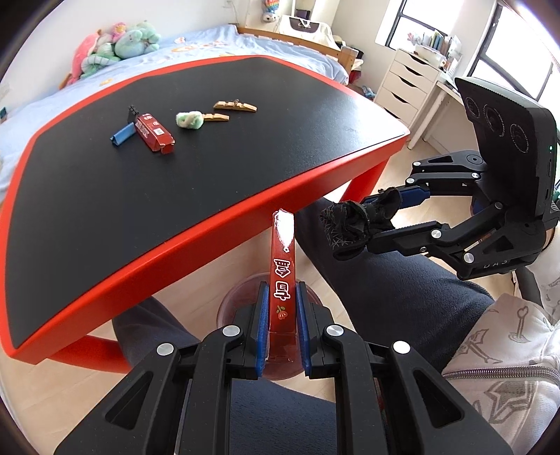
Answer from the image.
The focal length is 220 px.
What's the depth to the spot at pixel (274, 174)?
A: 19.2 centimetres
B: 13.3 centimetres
A

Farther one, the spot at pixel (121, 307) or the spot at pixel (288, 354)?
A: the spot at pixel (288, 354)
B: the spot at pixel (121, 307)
B

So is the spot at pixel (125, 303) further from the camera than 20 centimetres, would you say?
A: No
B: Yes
A

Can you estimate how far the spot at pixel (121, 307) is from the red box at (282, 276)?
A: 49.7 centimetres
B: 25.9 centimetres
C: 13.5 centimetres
C

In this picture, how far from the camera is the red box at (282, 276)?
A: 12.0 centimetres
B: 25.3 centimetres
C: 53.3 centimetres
A

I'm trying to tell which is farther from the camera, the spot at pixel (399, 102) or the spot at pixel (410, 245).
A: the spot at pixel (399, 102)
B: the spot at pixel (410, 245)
A

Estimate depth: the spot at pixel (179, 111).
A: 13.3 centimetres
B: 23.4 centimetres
B

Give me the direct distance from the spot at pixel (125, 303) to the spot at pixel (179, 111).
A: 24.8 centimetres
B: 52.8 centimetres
A

